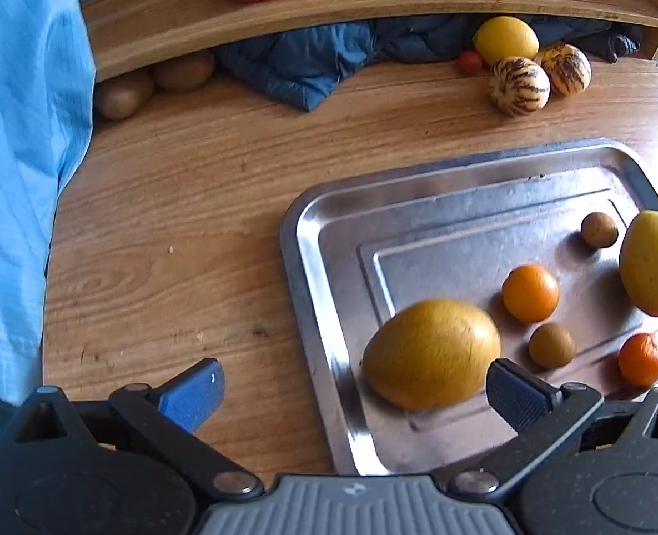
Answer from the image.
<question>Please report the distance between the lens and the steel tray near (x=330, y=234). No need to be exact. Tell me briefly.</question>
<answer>Looks like 26 cm.</answer>
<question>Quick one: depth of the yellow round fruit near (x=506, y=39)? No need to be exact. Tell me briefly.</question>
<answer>30 cm from the camera.</answer>
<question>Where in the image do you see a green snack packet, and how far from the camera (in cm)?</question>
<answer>This photo doesn't show any green snack packet.</answer>
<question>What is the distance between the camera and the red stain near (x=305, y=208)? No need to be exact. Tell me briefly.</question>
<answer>I don't see a red stain.</answer>
